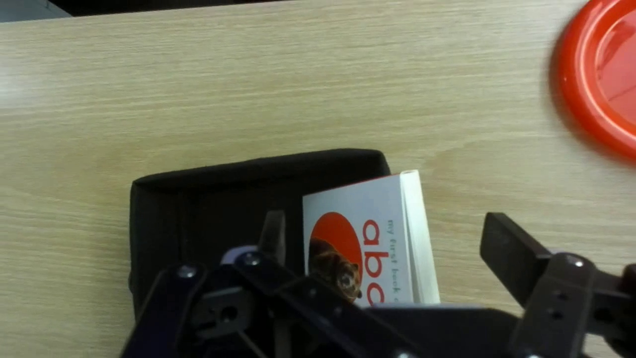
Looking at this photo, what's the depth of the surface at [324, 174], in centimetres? 27.4 cm
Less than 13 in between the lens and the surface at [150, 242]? Yes
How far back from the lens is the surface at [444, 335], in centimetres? 8.6 cm
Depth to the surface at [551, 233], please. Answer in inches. 10.2 in
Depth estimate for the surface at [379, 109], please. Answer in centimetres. 28.2 cm
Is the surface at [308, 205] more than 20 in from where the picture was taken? No
